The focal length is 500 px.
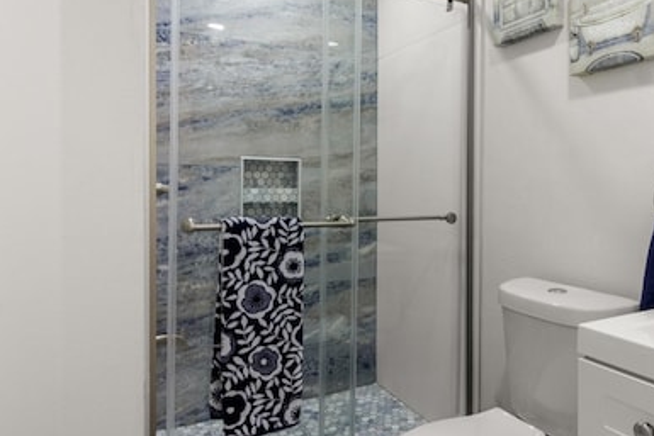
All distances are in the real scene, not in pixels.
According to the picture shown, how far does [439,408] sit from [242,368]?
88 centimetres

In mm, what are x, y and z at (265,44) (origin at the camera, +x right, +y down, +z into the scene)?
(-202, -604, 1766)

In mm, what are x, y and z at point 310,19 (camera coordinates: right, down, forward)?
(-52, -704, 1768)

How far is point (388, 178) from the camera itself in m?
2.03

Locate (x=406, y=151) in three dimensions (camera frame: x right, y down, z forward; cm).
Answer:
(34, -28, 206)

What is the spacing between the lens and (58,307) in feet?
4.26

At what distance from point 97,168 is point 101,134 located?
8 cm

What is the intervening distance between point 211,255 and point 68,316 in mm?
549

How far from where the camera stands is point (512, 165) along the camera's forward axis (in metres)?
1.77

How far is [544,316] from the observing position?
1333 mm

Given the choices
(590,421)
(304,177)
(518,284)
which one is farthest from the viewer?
(304,177)

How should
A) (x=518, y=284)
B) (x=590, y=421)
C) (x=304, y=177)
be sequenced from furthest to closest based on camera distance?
(x=304, y=177)
(x=518, y=284)
(x=590, y=421)

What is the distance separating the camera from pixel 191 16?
1672 millimetres

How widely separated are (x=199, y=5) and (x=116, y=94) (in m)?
0.53

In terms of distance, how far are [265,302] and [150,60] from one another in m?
0.83

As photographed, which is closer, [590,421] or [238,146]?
[590,421]

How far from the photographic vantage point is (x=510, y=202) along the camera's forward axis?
1.79 metres

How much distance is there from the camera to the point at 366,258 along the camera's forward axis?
1993 millimetres

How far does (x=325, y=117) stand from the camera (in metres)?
1.81

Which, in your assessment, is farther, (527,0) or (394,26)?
(394,26)

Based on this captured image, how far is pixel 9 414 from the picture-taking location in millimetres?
1104

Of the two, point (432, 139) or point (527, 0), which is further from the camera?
point (432, 139)

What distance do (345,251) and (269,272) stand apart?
31 cm
